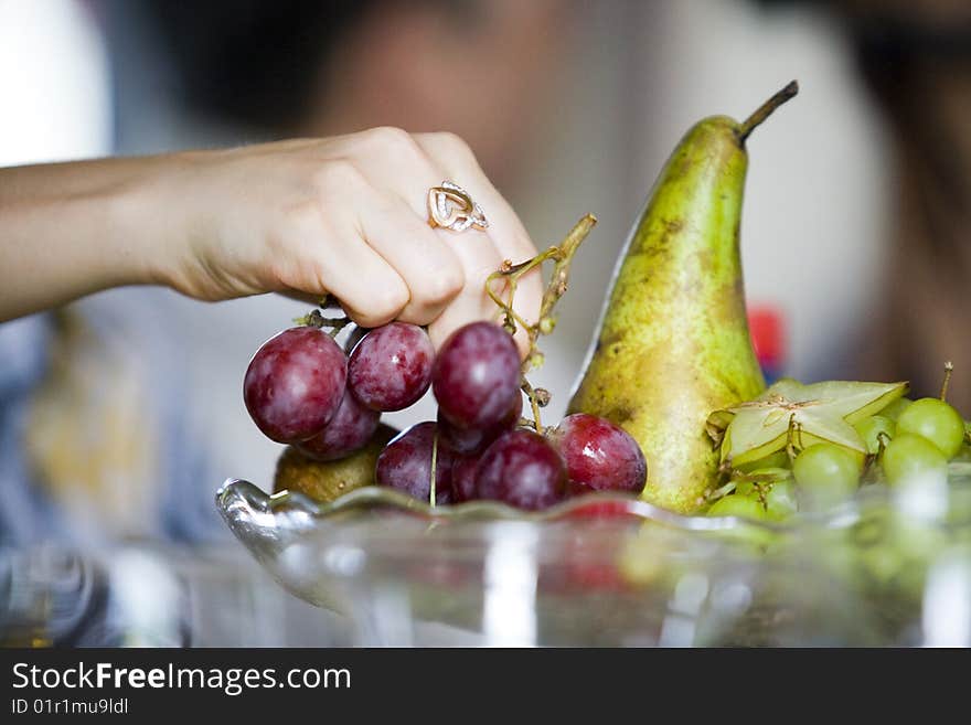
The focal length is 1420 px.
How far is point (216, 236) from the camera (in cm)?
40.0
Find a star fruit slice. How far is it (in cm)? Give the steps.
Location: (802, 416)
Opposite edges: (710, 425), (906, 390)
Apparent span = sqrt((906 - 710)^2 + (425 - 390)^2) = 199 px
True span: about 5.1 cm
Distance = focal length * true span / apparent span = 1420 * 5.1 / 199 = 36.4 cm
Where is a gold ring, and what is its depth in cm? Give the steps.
Location: (454, 209)
Opposite edges: (428, 194), (488, 227)
Apparent span = sqrt((488 - 428)^2 + (227 - 194)^2) = 68 px
True span: about 1.8 cm
Distance = focal length * true span / apparent span = 1420 * 1.8 / 68 = 37.6 cm
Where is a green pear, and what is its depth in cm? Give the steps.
Location: (681, 313)
Opposite edges: (651, 502), (714, 118)
Apparent span = sqrt((714 - 651)^2 + (502 - 118)^2) = 389 px
True span: about 11.4 cm
Distance = focal length * true span / apparent span = 1420 * 11.4 / 389 = 41.6 cm
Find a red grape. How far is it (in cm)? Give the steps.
Location: (295, 384)
Opposite edges: (269, 437), (321, 330)
Apparent span = sqrt((321 - 269)^2 + (437 - 330)^2) = 119 px
True span: about 2.9 cm
Distance = focal length * true span / apparent span = 1420 * 2.9 / 119 = 34.6 cm
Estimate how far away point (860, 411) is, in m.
0.366
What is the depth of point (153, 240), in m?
0.426
